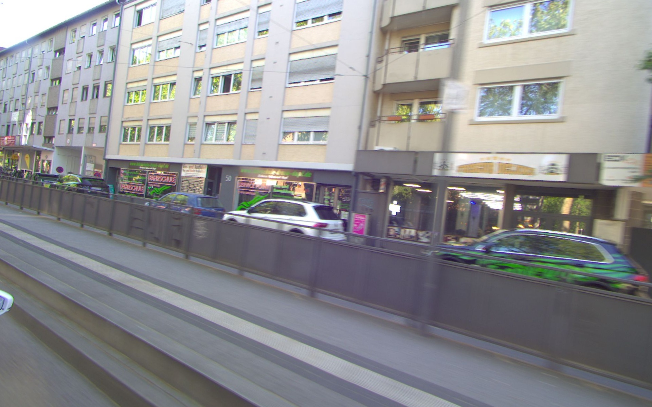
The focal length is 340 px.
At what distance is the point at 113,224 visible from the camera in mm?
7648

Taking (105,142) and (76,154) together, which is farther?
(76,154)

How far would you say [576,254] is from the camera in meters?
6.69

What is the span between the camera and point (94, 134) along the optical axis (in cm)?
2767

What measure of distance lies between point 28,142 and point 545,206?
153 feet

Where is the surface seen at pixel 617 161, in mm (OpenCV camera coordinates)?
(7398, -1265, 8551)

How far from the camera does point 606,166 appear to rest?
8.71 m

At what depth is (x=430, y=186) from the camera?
1410cm

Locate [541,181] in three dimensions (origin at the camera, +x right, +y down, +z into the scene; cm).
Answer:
(596, -84, 934)

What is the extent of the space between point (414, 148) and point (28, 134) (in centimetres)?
4253

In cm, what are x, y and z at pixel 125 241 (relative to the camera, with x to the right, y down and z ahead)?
(-442, 62, 734)

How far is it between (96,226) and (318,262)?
6.40 metres

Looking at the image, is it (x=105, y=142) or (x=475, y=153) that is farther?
(x=105, y=142)

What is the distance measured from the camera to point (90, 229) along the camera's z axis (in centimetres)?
871

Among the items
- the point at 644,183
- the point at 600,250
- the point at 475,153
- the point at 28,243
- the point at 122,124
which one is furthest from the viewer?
the point at 122,124

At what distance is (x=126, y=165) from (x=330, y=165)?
17.8m

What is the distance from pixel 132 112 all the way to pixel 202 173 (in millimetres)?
9411

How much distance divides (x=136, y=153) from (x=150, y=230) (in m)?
20.4

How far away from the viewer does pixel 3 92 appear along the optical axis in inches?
1623

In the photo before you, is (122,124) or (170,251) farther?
(122,124)

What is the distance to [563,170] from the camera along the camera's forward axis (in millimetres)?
9049

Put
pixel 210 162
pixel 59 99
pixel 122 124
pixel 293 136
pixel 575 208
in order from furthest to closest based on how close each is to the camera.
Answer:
1. pixel 59 99
2. pixel 122 124
3. pixel 210 162
4. pixel 293 136
5. pixel 575 208

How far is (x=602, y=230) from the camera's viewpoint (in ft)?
32.7
